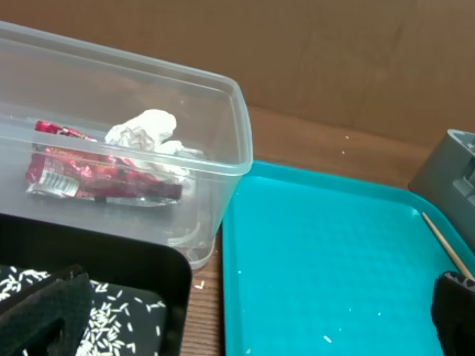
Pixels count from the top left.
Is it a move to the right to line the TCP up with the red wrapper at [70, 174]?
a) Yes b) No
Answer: b) No
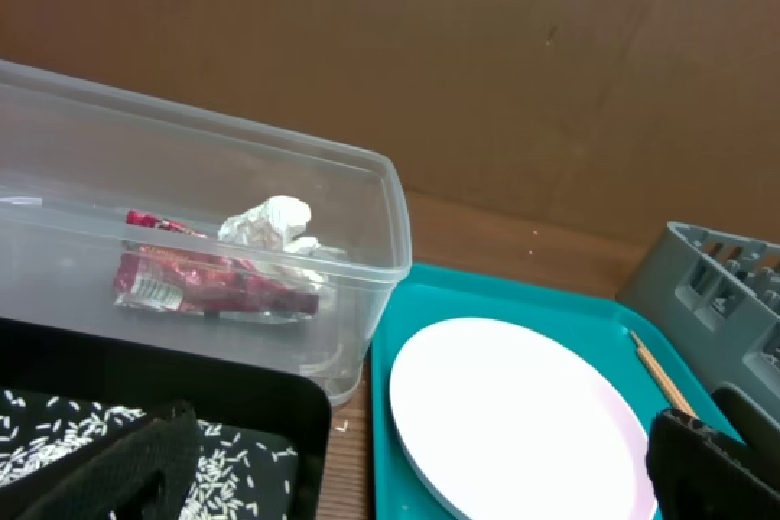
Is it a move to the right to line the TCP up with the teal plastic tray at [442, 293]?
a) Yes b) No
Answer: a) Yes
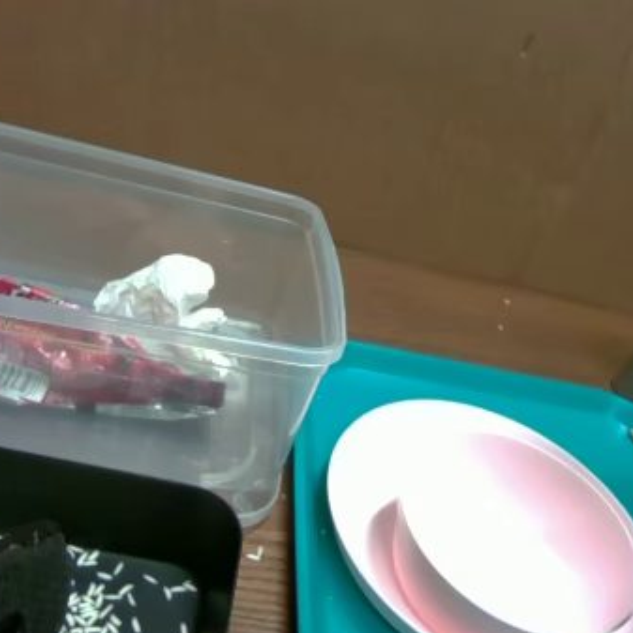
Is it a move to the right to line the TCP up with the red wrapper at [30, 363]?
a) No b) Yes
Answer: a) No
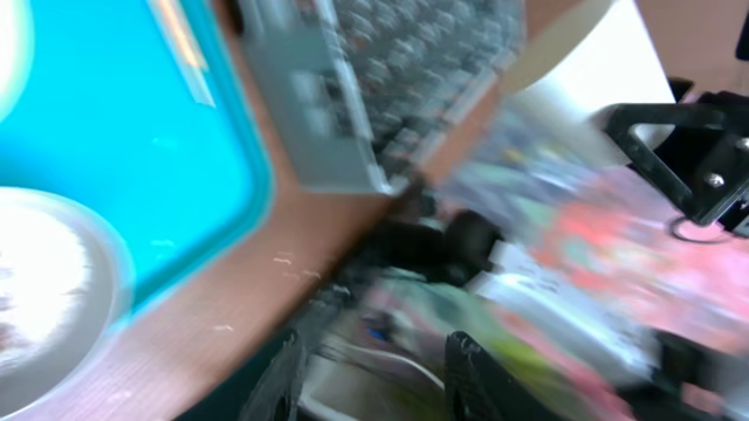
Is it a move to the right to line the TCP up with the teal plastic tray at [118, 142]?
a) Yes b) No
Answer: b) No
